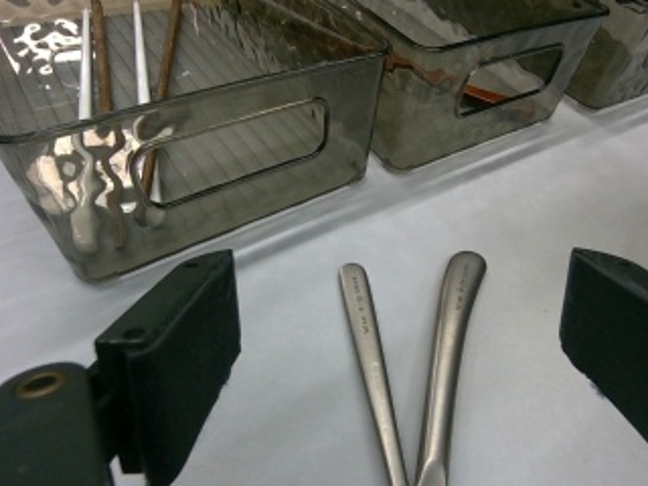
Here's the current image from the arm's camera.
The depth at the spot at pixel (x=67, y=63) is thirty centimetres.
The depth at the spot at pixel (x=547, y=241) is twenty-three centimetres.
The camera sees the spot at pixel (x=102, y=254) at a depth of eighteen centimetres.
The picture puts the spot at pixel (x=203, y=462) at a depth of fifteen centimetres.
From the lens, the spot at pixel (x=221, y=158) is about twenty-five centimetres away.
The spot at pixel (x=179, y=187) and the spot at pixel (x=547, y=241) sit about twenty centimetres from each other.
